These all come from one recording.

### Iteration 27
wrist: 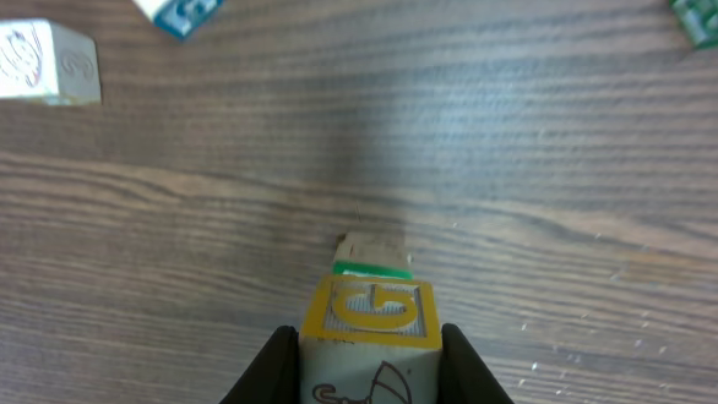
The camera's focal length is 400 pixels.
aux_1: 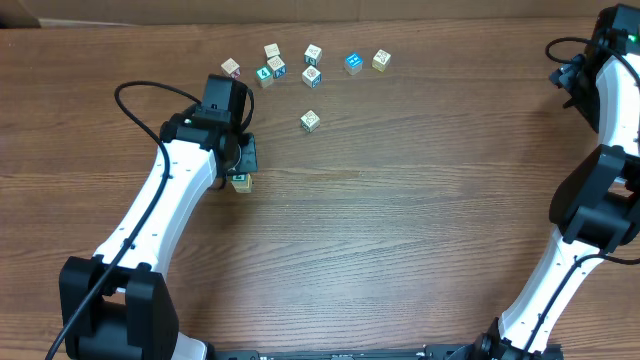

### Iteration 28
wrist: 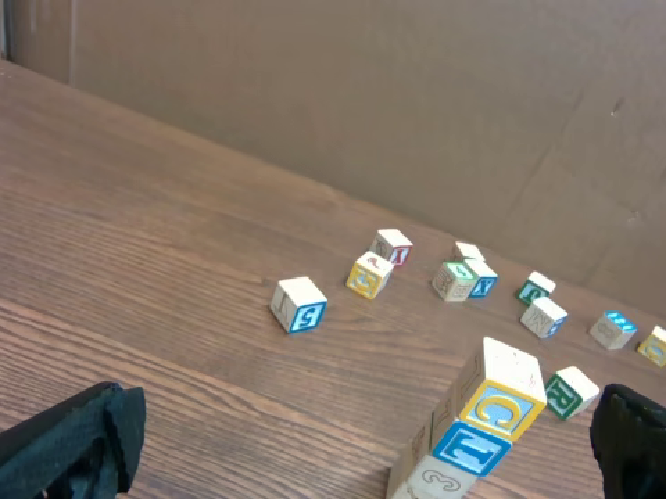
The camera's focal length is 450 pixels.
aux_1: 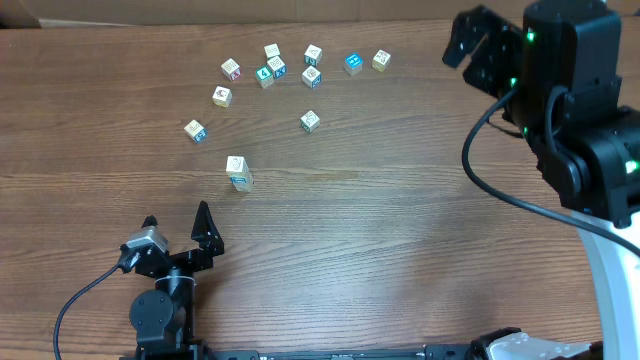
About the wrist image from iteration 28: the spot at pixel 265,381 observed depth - 0.308 meters.
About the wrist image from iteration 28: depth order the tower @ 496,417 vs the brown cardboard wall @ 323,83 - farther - The brown cardboard wall.
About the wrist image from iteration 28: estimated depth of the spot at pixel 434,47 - 0.537 meters.
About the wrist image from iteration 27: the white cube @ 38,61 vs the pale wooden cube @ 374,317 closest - The pale wooden cube.
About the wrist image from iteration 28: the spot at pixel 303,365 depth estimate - 0.331 meters.
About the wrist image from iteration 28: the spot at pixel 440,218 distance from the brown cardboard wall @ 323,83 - 0.242 meters.
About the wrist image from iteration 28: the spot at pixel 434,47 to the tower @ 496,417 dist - 0.465 meters.
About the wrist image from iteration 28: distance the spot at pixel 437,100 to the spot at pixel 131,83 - 0.430 meters.
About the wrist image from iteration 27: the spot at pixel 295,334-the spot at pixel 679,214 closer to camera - The spot at pixel 295,334.
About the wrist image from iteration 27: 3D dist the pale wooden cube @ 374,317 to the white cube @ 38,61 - 0.182 meters.
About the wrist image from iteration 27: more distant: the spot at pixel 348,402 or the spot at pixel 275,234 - The spot at pixel 275,234.
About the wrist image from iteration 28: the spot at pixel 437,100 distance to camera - 0.563 meters.
